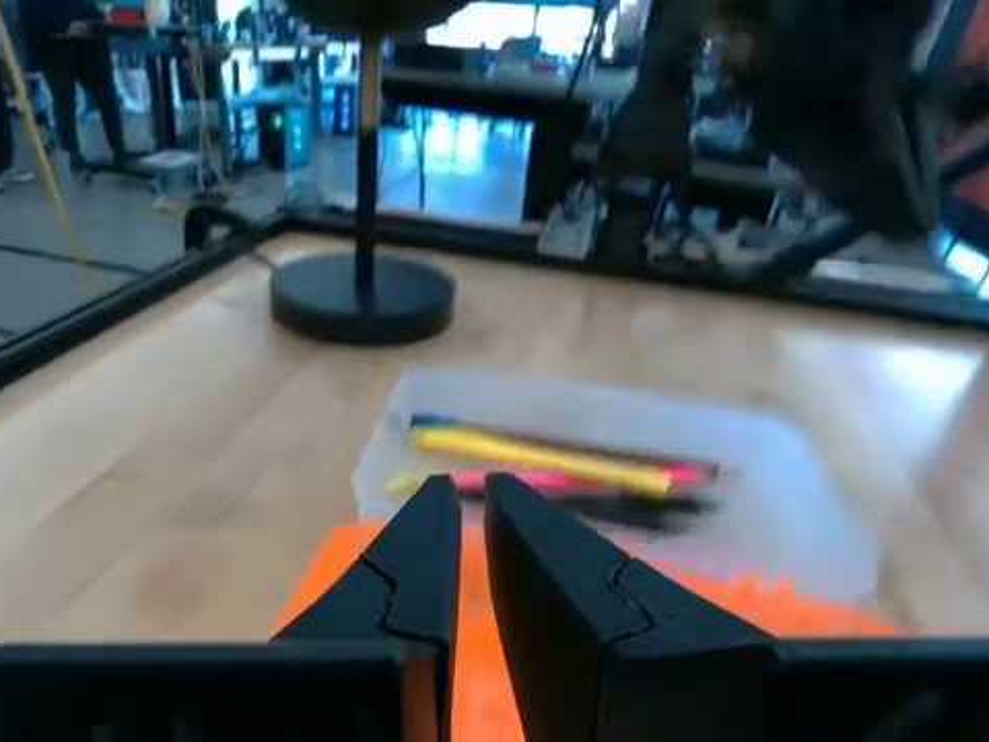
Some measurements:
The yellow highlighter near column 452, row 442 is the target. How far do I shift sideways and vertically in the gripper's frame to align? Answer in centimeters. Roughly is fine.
2cm right, then 11cm down.
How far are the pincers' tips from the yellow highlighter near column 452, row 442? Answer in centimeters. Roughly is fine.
27cm.
